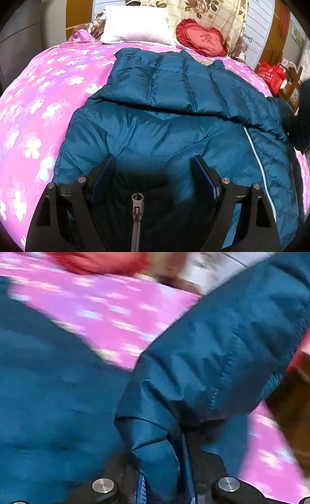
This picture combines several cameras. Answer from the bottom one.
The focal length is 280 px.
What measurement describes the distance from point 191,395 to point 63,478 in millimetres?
164

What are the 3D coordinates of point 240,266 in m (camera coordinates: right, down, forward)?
(0.371, -0.479, 1.096)

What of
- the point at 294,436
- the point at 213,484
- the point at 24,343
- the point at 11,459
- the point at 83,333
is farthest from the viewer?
the point at 294,436

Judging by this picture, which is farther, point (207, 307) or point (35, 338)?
point (35, 338)

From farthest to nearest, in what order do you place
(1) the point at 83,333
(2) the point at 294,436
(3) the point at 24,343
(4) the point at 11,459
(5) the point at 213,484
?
(2) the point at 294,436
(1) the point at 83,333
(3) the point at 24,343
(4) the point at 11,459
(5) the point at 213,484

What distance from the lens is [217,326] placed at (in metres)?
0.085

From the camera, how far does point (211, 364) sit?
0.085 m

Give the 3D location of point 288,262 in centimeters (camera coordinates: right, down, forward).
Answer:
(4.4, -3.8, 7.9)

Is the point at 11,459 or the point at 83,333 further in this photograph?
the point at 83,333

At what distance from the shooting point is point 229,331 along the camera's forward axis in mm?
83

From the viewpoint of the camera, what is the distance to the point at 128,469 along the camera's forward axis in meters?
0.086

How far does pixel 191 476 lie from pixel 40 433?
18.5 cm

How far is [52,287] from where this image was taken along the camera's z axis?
0.557m

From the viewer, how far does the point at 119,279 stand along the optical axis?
814 millimetres

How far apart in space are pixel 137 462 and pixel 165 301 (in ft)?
2.491

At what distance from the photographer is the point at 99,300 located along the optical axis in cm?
61.7

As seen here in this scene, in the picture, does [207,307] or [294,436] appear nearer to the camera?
[207,307]

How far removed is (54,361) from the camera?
31.3 cm

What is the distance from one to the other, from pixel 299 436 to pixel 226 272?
2.466 feet

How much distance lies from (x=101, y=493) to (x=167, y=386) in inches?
1.53

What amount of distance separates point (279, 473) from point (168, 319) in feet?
1.504

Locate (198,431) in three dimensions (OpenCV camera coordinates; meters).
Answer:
(0.016, 0.020, 0.100)

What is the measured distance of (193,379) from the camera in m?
0.087
